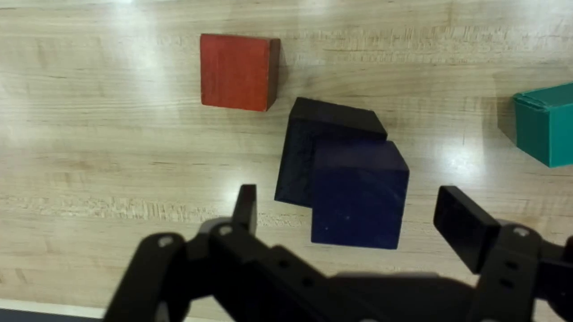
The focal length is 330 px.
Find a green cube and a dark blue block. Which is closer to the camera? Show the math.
Green cube: pixel (544, 105), depth ≈ 22.2 cm
Dark blue block: pixel (361, 175), depth ≈ 17.3 cm
Compare the depths: 17.3 < 22.2
Answer: dark blue block
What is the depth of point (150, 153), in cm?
31.7
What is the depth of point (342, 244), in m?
0.187
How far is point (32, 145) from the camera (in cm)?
33.1
